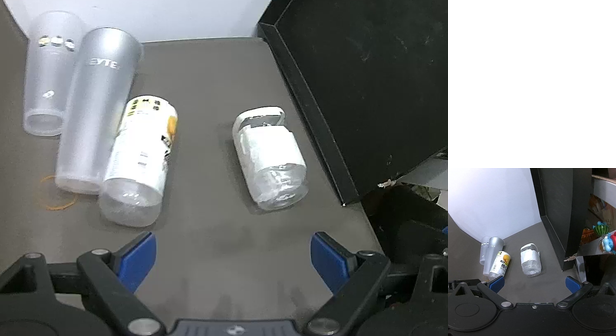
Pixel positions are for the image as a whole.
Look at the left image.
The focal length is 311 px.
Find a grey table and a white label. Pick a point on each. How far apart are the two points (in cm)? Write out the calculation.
Grey table: at (220, 260), depth ≈ 30.2 cm
White label: at (271, 157), depth ≈ 30.4 cm
Gap across the image ≈ 11.4 cm
Depth gap = 30.4 − 30.2 = 0.2 cm
Distance = √(gap across the image² + depth gap²) = √(11.4² + 0.2²) = 11.4 cm
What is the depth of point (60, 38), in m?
0.31
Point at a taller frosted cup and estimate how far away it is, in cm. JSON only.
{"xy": [95, 111], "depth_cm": 28.3}
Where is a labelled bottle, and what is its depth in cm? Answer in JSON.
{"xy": [139, 160], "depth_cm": 27.3}
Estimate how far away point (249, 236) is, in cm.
32.0
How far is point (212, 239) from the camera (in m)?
0.31
